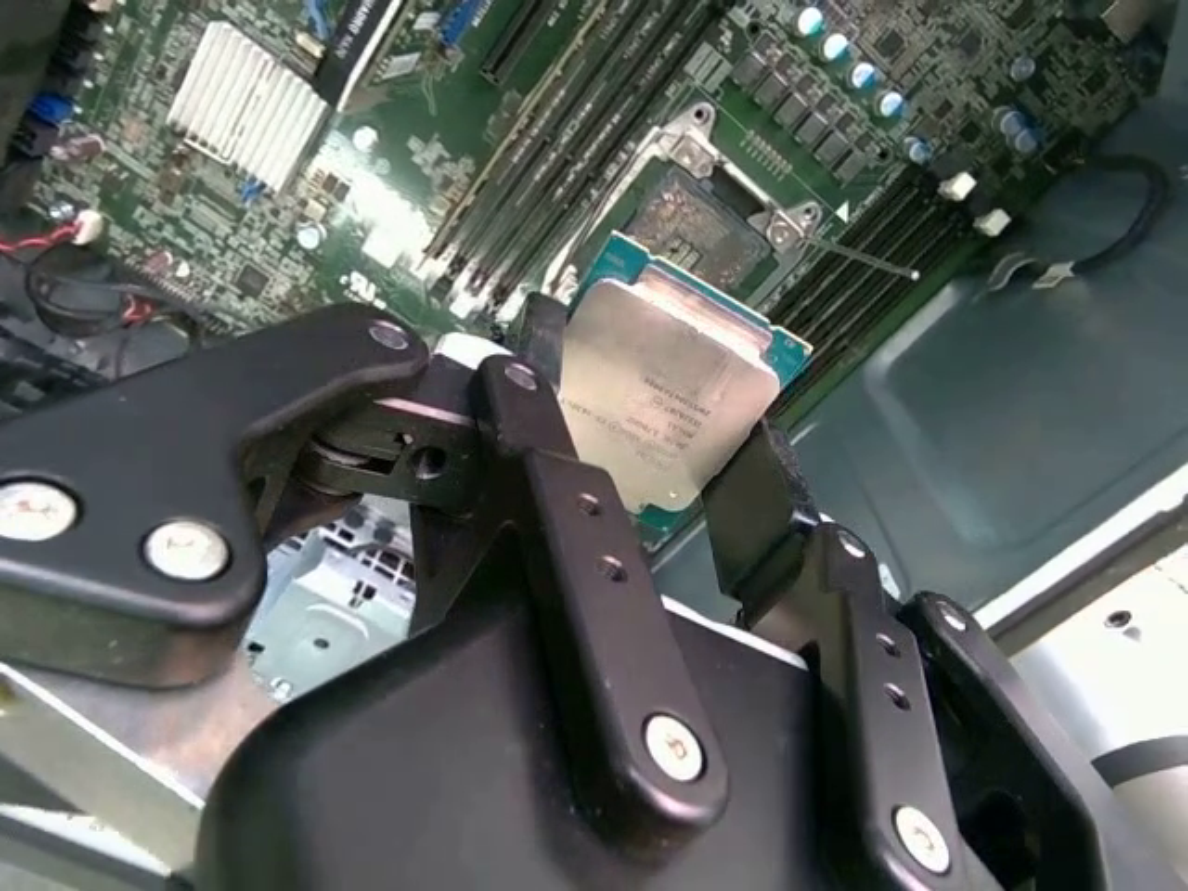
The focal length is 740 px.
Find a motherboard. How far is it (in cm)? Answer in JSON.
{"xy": [427, 158], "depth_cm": 27.6}
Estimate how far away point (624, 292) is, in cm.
13.4
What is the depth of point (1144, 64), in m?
0.253
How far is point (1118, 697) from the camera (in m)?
0.339
